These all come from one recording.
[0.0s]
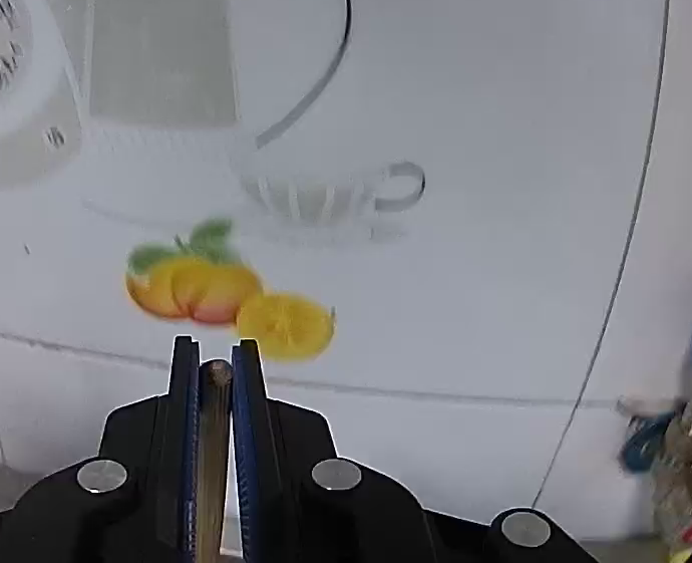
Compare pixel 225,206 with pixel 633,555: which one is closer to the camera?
Pixel 225,206
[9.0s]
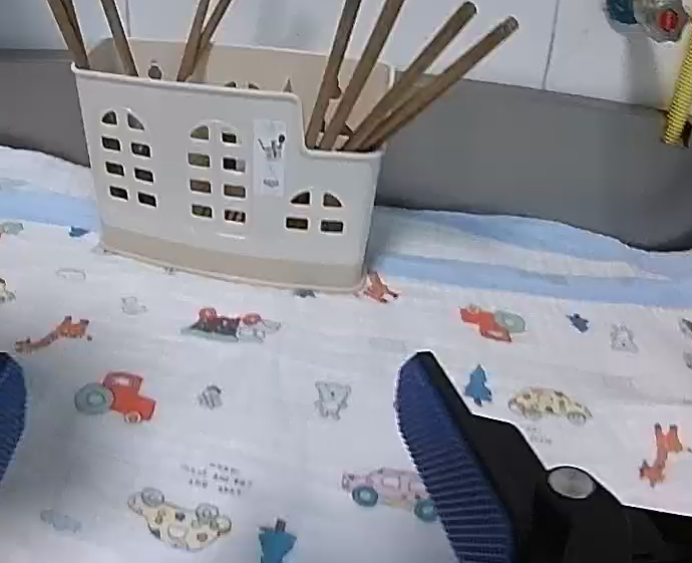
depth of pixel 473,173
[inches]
19 inches
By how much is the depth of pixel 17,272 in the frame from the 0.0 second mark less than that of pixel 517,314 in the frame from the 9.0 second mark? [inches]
5 inches
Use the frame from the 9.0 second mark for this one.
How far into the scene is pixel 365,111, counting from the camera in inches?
15 inches
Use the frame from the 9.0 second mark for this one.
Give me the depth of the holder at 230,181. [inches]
14 inches
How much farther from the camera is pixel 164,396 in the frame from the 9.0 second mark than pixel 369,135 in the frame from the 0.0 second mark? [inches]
3 inches
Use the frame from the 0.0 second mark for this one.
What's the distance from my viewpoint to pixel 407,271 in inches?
11 inches
